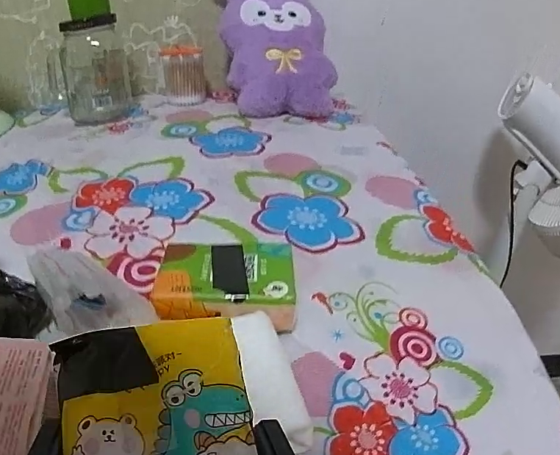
Question: What is the range offset of the surface at [364, 73] behind the surface at [508, 389]?
Answer: about 0.485 m

Question: How far does the camera sit from the surface at [425, 46]?
Answer: about 0.680 m

Question: Measure how far the surface at [95, 178] and the surface at [303, 315] are from each other.
Answer: about 0.252 m

Question: When you look at this picture and think about how far things are from the camera, which would you say is nearer, the surface at [530, 215] or the surface at [95, 178]?
Answer: the surface at [95, 178]

